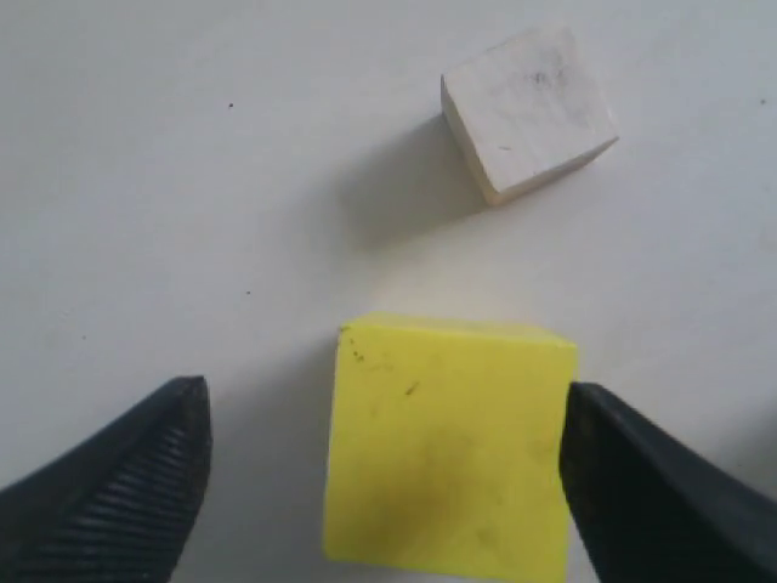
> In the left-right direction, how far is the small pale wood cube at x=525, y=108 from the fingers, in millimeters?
37 millimeters right, roughly.
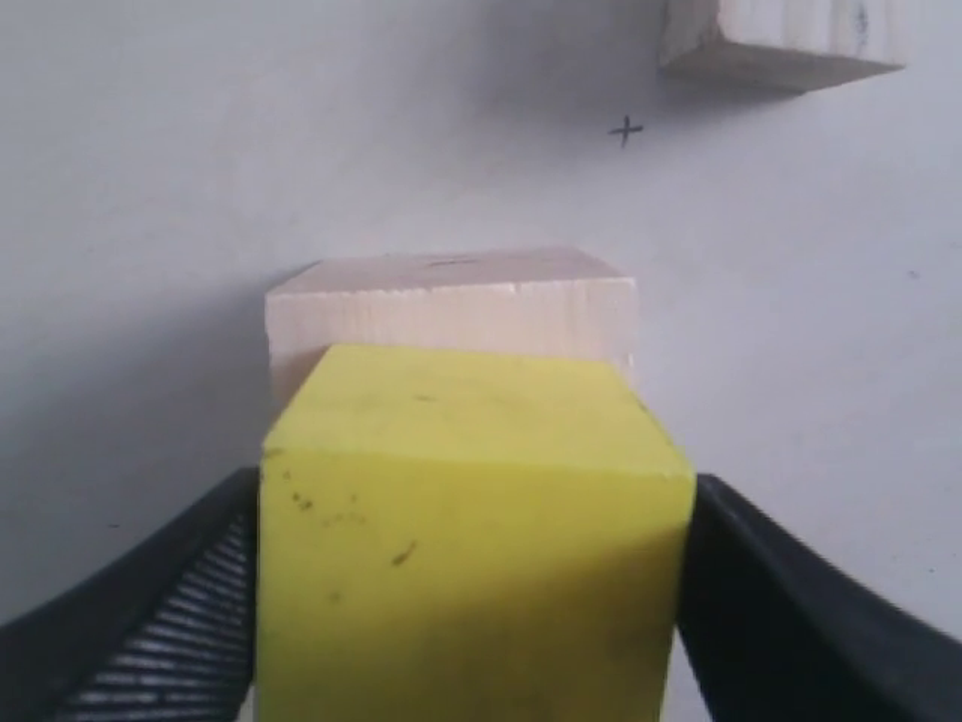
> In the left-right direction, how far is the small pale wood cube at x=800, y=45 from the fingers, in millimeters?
75 millimeters right, roughly.
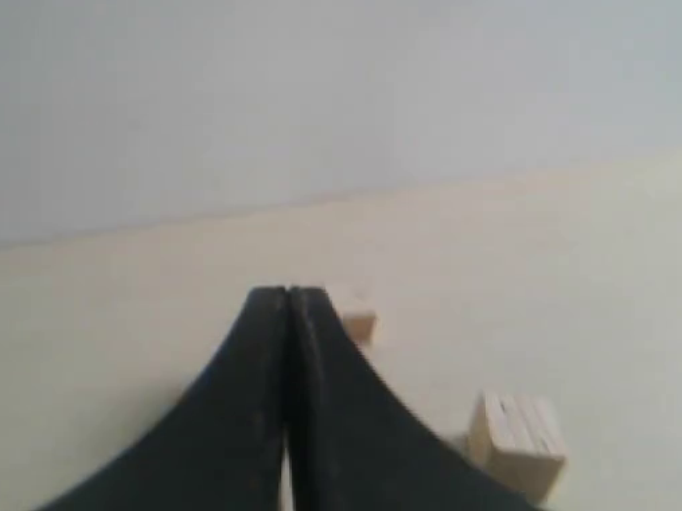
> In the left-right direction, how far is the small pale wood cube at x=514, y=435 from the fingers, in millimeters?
148 millimeters right, roughly.
